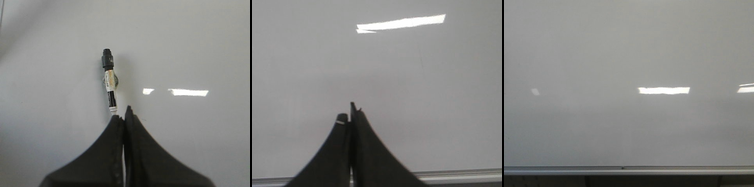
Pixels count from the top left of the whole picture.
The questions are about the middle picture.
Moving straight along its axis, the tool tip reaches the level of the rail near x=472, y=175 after 16 cm.
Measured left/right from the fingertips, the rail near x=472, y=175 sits 16 cm to the right.
